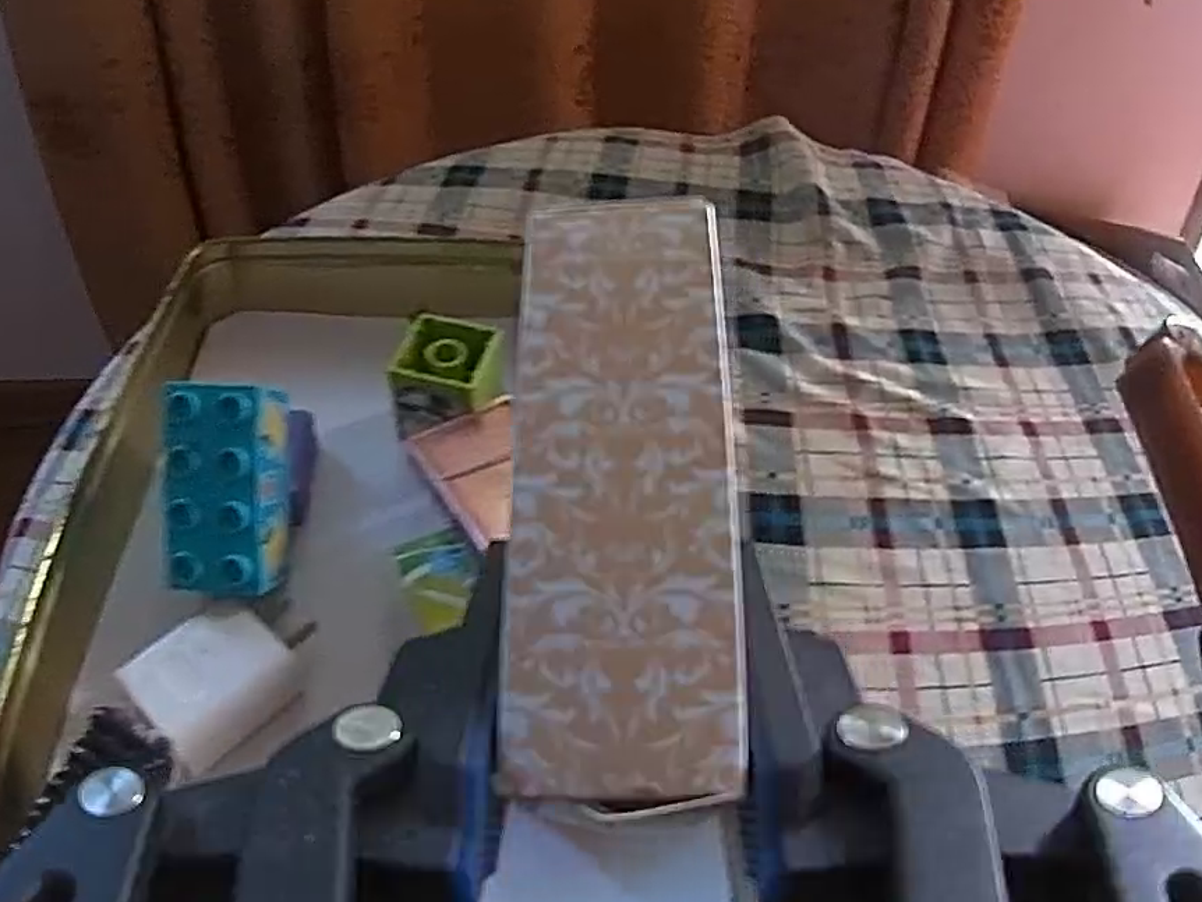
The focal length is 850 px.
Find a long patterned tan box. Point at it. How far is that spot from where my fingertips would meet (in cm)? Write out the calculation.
Where the fingertips would meet: at (618, 575), depth ≈ 13.1 cm
Long patterned tan box: at (625, 635), depth ≈ 8.3 cm
Ahead = object depth - fingertip depth = 8.3 - 13.1 = -4.8 cm
Right of the fingertips ≈ 0.1 cm
Down from the fingertips ≈ -0.6 cm
Straight-line distance = sqrt(ahead^2 + right^2 + down^2) = sqrt((-4.8)^2 + 0.1^2 + (-0.6)^2) = 4.8 cm
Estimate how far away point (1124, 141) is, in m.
0.932
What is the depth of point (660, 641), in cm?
8.2
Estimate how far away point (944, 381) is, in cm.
36.8
